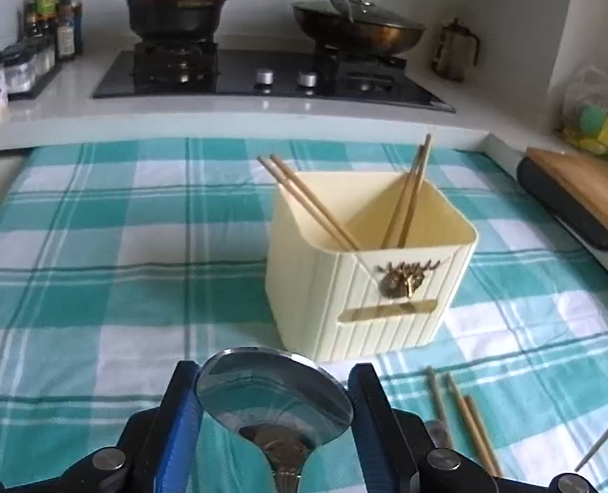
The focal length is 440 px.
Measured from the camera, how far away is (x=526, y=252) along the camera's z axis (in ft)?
1.977

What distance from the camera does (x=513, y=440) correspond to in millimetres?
343

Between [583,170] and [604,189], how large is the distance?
70 millimetres

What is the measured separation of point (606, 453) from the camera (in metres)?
0.332

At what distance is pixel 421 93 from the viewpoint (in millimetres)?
999

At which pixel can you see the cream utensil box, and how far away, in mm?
(367, 268), 336 mm

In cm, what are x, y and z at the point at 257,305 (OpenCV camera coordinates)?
(-4.6, 5.9, 44.2)

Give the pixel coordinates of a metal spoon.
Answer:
(277,412)

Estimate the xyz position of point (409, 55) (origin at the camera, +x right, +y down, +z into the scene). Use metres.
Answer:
(0.346, -0.613, 1.315)

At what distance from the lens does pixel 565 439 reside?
1.137 ft

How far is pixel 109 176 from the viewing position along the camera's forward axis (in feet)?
2.001

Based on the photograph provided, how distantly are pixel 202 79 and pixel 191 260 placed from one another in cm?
52.6

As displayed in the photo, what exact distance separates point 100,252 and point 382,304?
320mm

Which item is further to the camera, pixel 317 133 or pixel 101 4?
pixel 101 4

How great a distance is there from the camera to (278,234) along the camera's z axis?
400mm

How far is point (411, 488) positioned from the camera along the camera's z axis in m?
0.073

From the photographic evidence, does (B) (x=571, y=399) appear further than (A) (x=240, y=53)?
No

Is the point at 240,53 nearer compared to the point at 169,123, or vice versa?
the point at 169,123

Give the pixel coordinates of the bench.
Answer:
[104, 275]

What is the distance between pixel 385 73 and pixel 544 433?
2.808 ft
